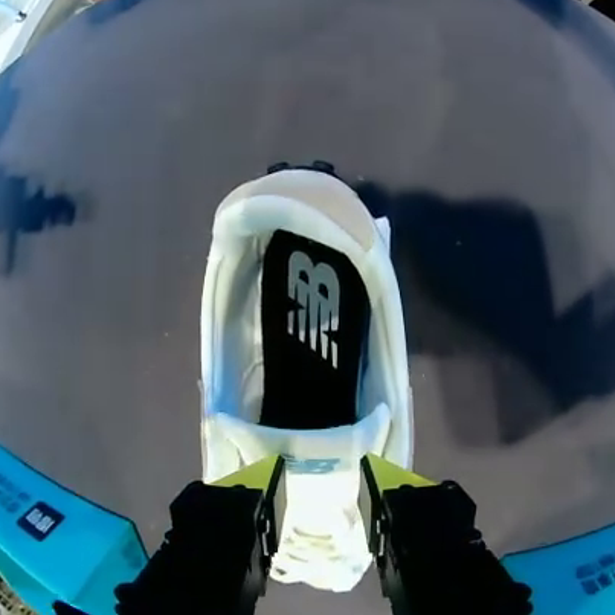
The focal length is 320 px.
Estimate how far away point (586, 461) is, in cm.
21.7
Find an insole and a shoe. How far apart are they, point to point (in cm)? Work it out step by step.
Insole: at (315, 305), depth: about 16.1 cm
Shoe: at (304, 354), depth: about 16.7 cm
Difference in the image plane: about 2.5 cm
Depth difference = 16.7 - 16.1 = 0.6 cm
Distance = sqrt(difference in the image plane^2 + depth difference^2) = sqrt(2.5^2 + 0.6^2) = 2.6 cm
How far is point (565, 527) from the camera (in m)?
0.233
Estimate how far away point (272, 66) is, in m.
0.176
